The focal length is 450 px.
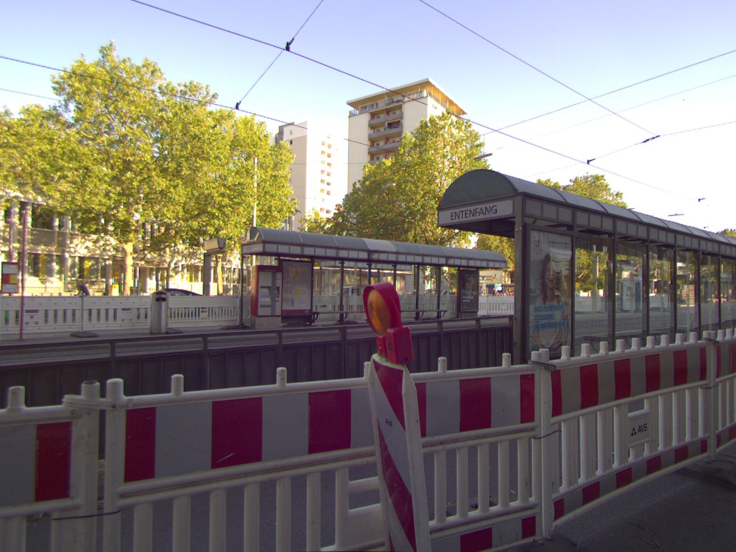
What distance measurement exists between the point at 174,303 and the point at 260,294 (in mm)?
2555

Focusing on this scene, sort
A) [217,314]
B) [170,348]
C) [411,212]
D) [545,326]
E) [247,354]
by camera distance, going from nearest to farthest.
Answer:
1. [545,326]
2. [247,354]
3. [170,348]
4. [217,314]
5. [411,212]

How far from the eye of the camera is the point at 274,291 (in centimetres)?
1460

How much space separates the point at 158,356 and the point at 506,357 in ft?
22.3

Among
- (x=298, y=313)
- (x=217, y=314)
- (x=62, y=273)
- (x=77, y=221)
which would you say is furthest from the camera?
(x=62, y=273)

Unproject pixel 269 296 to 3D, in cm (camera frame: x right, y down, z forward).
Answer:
(-317, 62, 1440)

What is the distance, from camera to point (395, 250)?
16.4m

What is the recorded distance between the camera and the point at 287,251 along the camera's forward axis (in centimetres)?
1452

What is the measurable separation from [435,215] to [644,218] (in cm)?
478

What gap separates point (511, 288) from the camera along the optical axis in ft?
21.2

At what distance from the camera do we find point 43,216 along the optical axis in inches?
1474

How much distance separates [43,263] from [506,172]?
131 ft

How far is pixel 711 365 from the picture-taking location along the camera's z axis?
147 inches

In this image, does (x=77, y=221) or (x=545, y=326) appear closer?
(x=545, y=326)

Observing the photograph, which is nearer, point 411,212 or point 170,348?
point 170,348

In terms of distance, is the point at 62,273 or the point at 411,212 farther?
the point at 411,212

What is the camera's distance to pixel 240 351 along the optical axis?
32.4 feet

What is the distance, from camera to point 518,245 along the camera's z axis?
6438mm

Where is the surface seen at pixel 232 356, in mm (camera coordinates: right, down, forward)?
(-2763, 1580, 9152)

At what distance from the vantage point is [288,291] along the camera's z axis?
1551 cm

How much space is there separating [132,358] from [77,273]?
35.5 m

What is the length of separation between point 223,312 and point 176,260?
35.5 metres

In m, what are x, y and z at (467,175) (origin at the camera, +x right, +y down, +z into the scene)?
(1.56, -1.52, 7.18)
